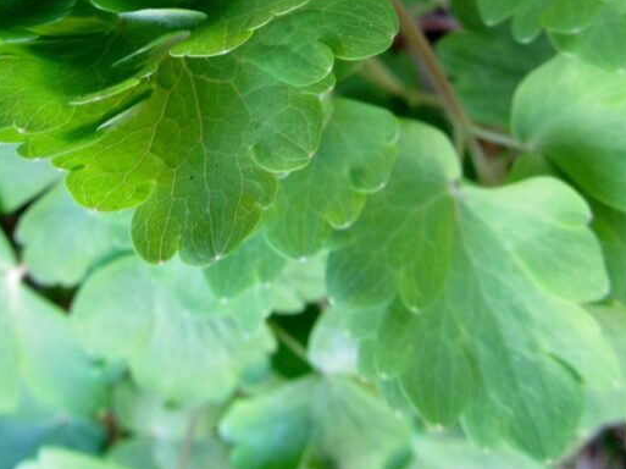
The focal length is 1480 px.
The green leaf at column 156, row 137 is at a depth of 0.163 m.
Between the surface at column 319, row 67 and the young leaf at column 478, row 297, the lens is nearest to the surface at column 319, row 67.
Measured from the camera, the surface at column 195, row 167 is 0.162 m away.
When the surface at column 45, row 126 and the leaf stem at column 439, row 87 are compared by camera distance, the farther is the leaf stem at column 439, row 87.
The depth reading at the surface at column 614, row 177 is 0.191 m.
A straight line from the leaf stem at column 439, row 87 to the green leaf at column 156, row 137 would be 0.051 m long.
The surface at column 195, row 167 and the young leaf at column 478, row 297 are 0.046 m apart.
